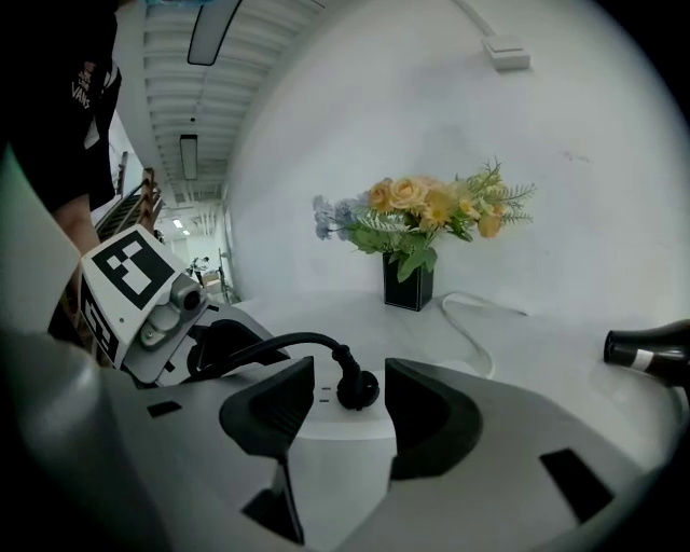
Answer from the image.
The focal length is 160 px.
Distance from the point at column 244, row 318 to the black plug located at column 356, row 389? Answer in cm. 14.0
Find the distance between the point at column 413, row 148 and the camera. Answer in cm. 32.3
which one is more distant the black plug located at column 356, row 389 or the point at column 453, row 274 point at column 453, row 274
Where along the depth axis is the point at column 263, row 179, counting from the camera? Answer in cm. 97.6
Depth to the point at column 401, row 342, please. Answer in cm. 23.7
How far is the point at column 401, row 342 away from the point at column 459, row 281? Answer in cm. 21.6
